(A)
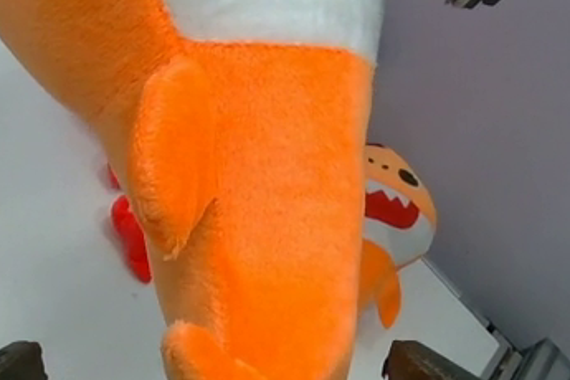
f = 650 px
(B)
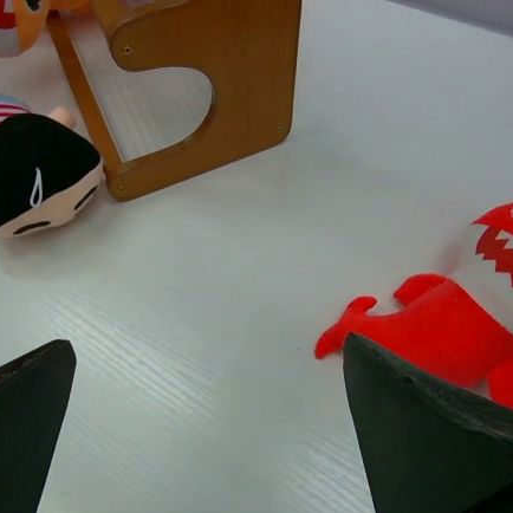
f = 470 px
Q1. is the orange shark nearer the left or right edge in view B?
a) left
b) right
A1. a)

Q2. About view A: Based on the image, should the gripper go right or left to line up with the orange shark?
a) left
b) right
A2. b)

